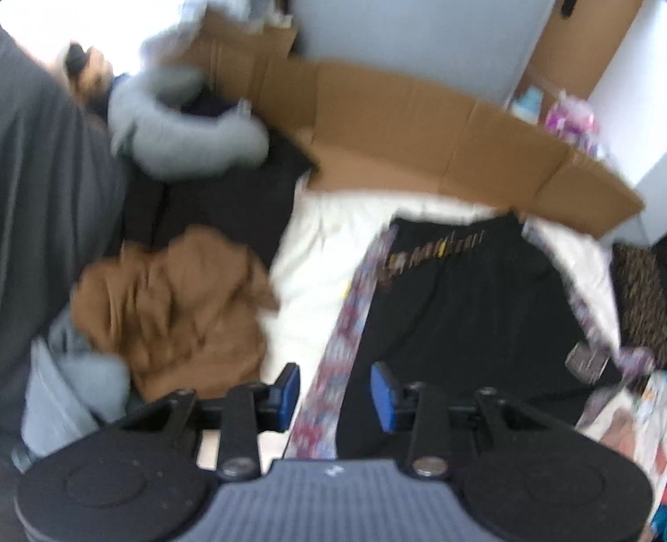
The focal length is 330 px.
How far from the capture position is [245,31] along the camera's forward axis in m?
0.412

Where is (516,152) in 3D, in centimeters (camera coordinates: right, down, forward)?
(34.6, -23.0, 51.0)

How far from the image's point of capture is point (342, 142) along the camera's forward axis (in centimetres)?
65.4

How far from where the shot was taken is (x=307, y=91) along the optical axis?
22.64 inches

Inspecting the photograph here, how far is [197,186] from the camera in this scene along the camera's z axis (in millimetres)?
439

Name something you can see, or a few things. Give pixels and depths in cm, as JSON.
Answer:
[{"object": "white sheet", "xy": [320, 243], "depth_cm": 53.0}]

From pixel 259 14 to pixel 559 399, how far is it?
0.814 m

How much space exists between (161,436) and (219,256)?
389 millimetres

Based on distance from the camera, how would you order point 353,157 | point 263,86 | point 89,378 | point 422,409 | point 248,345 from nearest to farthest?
point 422,409, point 89,378, point 248,345, point 263,86, point 353,157

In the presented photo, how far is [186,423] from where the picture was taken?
2.86 inches

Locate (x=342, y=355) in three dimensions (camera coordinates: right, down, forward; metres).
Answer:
(0.012, 0.119, 0.442)

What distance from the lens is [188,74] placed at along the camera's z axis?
0.449 m

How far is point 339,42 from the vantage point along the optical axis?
0.433 meters

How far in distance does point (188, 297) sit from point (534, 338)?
0.554m

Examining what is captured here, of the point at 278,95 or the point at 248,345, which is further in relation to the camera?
the point at 278,95

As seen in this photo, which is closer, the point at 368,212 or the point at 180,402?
the point at 180,402

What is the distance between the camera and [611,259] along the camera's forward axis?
577mm

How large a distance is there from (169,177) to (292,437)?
1.354ft
